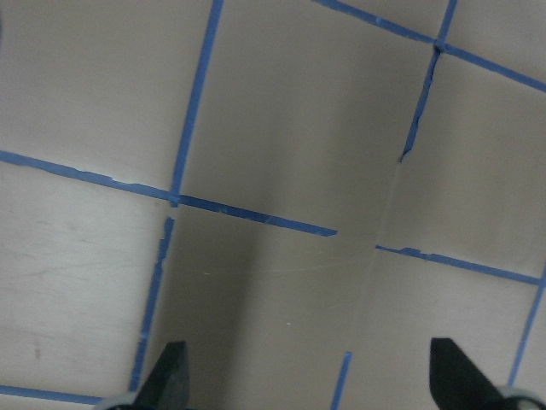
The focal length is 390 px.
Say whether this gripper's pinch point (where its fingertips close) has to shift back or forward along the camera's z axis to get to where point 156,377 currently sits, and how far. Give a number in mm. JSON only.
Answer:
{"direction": "back", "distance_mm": 40}

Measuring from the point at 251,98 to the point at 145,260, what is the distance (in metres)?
0.215

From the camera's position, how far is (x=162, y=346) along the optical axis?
457 mm

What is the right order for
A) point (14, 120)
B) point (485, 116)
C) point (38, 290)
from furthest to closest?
1. point (485, 116)
2. point (38, 290)
3. point (14, 120)

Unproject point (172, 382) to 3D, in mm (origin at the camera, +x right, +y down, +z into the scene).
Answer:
(-33, 57, 127)

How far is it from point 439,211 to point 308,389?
27.0cm

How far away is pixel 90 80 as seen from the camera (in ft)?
1.351

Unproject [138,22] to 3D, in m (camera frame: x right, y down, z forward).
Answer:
(-0.144, -0.189, 0.410)

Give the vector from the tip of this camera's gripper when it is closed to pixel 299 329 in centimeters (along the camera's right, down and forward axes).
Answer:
(1.5, 9.2, 31.4)

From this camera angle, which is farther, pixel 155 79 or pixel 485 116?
pixel 485 116

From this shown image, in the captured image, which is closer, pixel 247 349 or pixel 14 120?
pixel 14 120

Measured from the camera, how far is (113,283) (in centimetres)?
44.2

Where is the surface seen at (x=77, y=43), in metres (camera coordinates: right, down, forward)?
(-0.206, -0.166, 0.405)

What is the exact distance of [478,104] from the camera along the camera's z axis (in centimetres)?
46.5

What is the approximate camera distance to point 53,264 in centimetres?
43.1

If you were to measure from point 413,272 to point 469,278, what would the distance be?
75 millimetres

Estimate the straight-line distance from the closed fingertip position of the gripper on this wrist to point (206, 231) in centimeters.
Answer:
30.2

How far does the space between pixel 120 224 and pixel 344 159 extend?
26.1 centimetres

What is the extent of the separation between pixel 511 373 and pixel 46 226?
0.600 meters

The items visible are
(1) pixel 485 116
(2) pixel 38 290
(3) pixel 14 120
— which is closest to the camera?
(3) pixel 14 120

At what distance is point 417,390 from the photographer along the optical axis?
504 mm

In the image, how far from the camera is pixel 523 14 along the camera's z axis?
1.500 ft

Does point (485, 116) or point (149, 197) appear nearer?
point (149, 197)

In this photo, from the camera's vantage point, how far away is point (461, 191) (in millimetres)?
477

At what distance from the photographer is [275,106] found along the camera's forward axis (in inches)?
17.26

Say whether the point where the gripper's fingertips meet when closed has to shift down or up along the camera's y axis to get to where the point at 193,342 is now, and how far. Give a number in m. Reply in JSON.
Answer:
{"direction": "down", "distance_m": 0.103}

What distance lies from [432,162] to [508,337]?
0.255 meters
